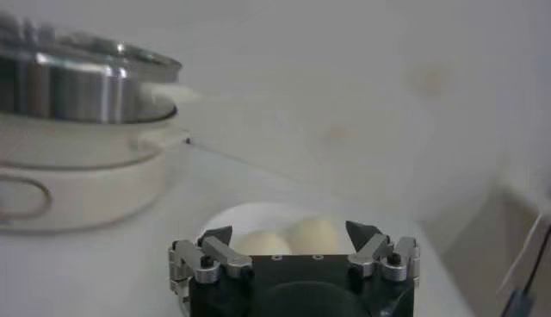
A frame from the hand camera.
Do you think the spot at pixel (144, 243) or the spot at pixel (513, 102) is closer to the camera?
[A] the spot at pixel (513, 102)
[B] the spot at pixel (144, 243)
B
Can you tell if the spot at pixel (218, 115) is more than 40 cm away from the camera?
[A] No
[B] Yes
B
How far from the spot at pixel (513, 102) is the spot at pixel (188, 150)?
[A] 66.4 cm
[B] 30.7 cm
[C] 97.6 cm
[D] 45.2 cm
A
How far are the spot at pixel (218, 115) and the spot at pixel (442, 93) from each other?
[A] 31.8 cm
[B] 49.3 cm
B
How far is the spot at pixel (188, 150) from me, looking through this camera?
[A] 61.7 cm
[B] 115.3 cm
A
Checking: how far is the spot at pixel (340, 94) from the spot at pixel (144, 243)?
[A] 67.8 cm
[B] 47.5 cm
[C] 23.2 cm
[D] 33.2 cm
B
